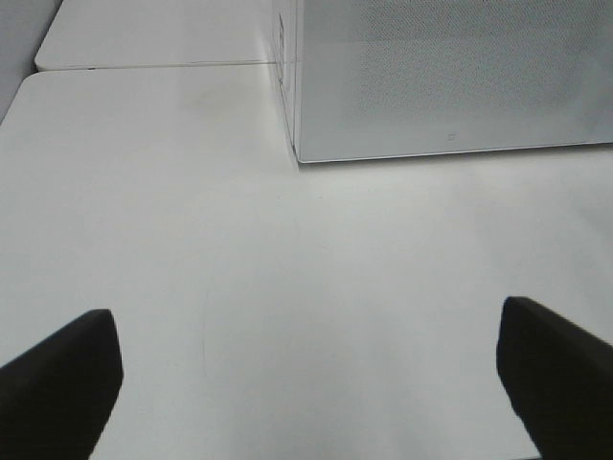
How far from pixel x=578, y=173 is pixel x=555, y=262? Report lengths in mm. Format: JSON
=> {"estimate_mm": 116}
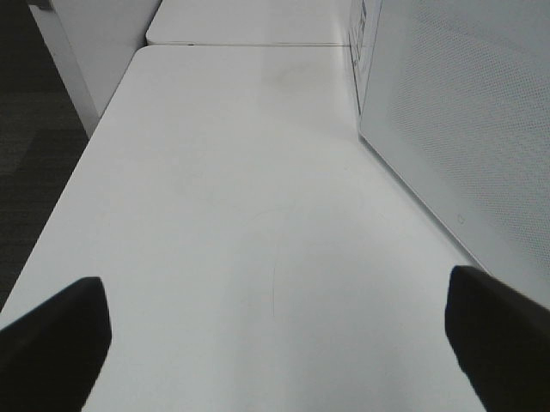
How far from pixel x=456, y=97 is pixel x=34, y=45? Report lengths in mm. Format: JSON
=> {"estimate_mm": 1975}
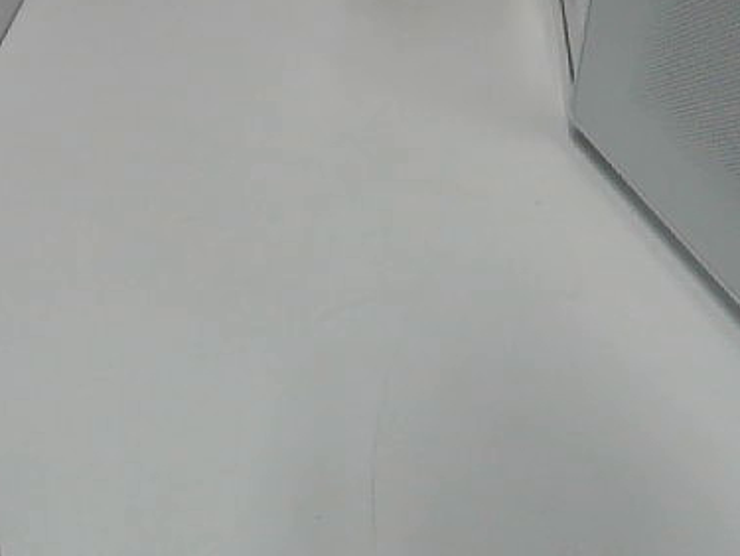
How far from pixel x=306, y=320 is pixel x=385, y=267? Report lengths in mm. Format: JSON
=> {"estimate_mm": 46}
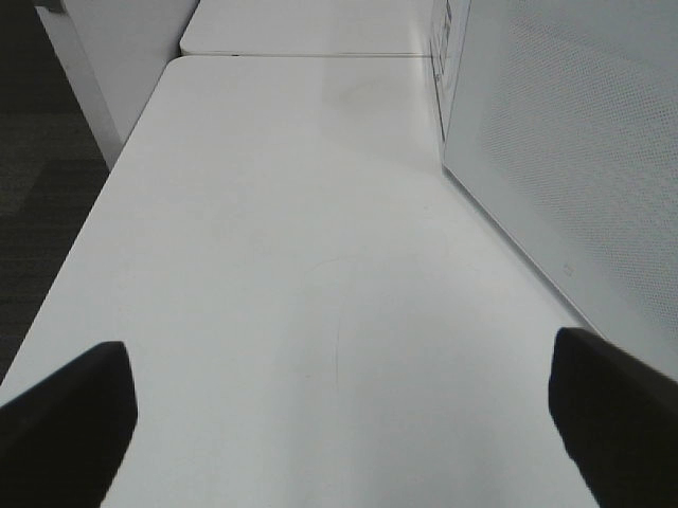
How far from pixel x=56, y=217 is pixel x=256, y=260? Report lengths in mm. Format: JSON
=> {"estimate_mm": 1118}
